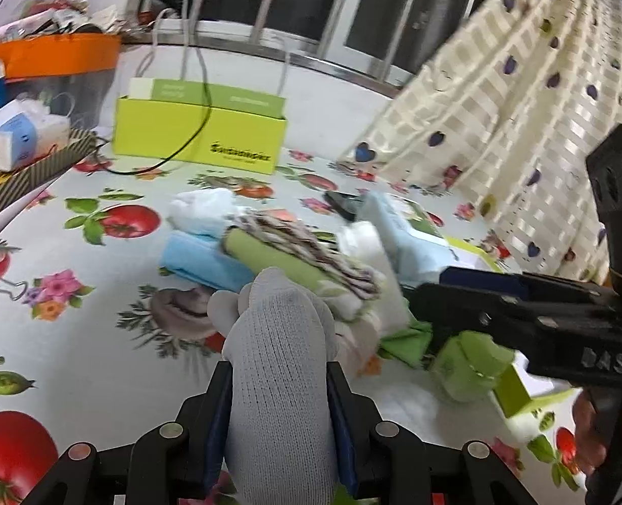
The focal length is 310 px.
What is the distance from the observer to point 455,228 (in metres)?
0.614

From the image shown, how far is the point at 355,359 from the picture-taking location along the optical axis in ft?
0.578

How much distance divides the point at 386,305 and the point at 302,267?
9.4 centimetres

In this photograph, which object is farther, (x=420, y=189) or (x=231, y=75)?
(x=420, y=189)

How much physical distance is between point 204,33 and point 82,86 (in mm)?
273

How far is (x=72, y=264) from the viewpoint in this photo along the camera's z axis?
0.204 metres

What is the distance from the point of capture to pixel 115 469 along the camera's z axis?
0.171 ft

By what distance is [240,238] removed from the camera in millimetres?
207

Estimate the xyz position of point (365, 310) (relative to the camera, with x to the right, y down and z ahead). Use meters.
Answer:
(0.036, 0.038, 0.203)

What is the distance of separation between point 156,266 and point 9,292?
0.133m

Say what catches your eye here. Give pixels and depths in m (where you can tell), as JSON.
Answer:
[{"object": "rolled grey sock", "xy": [279, 382], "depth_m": 0.082}, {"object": "lime box", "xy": [159, 127], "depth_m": 0.408}, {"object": "brown-striped band", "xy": [297, 250]}, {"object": "blue cloth", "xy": [202, 261], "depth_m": 0.233}, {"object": "green jar", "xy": [469, 368], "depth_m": 0.202}]

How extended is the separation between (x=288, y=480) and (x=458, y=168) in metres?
0.770

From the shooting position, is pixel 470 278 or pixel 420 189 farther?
pixel 420 189

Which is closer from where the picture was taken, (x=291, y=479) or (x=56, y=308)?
(x=291, y=479)

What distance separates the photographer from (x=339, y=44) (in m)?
0.608

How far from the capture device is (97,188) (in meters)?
0.309

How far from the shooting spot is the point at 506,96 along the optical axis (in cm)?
55.0

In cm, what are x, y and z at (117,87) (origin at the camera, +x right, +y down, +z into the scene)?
(-40.1, -38.0, 51.3)
